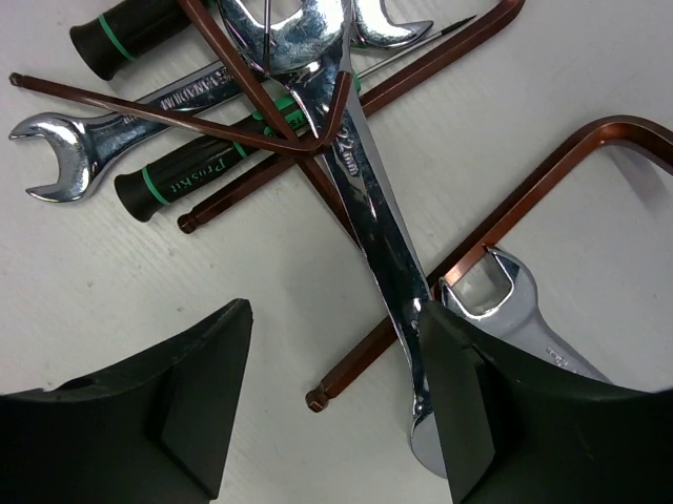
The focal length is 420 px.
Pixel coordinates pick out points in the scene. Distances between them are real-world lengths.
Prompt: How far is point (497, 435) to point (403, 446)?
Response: Looks like 133 mm.

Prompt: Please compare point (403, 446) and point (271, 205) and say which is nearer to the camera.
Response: Point (271, 205) is closer to the camera.

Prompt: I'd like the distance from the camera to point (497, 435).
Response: 76 mm, roughly.

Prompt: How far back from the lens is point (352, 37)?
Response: Estimated at 147 mm.

